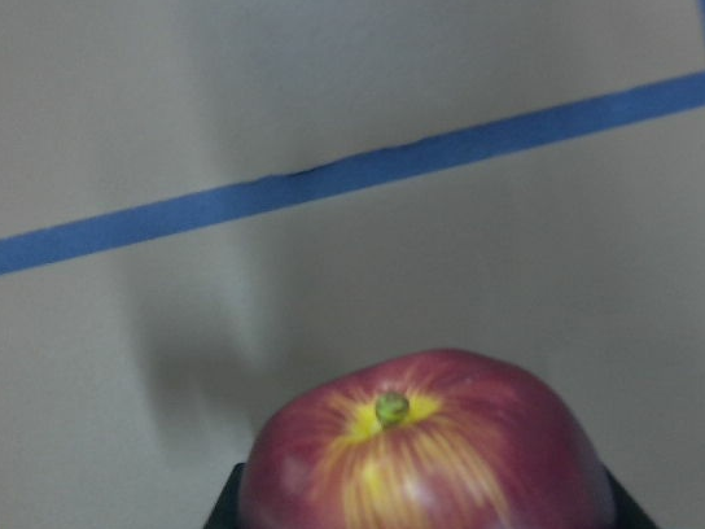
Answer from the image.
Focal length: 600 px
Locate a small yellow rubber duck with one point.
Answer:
This photo doesn't show any small yellow rubber duck.
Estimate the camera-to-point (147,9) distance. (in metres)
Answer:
Approximately 0.172 meters.
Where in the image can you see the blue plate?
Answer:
I can't answer that: there isn't a blue plate in the photo.
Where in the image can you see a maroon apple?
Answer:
(425,473)
